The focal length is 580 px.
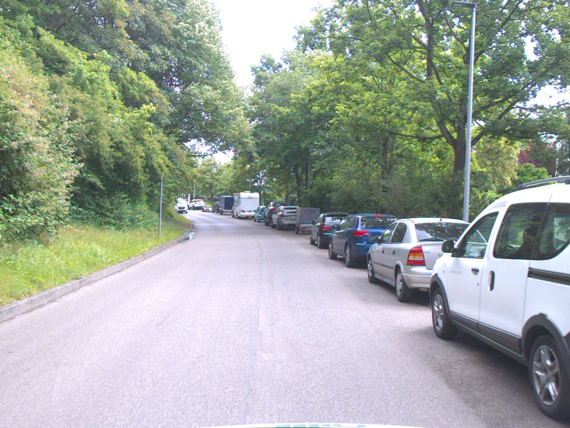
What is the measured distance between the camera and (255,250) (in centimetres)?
2174

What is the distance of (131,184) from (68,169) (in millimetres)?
6432

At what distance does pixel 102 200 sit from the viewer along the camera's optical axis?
20501 millimetres

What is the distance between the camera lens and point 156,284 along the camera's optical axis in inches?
478

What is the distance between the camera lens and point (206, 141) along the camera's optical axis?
136 ft

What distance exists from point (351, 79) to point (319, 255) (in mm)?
5716

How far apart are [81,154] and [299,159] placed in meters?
28.3

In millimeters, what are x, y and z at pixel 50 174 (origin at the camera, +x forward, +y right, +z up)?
(13497, -5489, 871)

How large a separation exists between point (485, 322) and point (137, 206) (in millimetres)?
20098

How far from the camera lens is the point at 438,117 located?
16.5 meters

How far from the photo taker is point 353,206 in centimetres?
3143

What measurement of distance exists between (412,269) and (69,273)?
22.2 ft

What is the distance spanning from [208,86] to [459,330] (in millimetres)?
25734

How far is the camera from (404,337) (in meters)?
7.33

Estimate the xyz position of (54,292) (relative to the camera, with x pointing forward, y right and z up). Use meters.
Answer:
(9.83, -3.92, -1.27)

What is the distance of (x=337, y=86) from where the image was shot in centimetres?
2609

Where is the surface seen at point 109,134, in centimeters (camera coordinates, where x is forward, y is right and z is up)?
(1895, -576, 249)

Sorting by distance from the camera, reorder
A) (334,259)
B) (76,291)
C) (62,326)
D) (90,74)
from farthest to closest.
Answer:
(90,74) > (334,259) > (76,291) > (62,326)

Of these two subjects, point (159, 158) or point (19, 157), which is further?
point (159, 158)

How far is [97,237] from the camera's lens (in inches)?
643

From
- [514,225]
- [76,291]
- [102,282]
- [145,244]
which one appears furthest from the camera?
[145,244]

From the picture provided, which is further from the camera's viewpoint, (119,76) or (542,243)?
(119,76)

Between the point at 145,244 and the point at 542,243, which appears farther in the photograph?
the point at 145,244
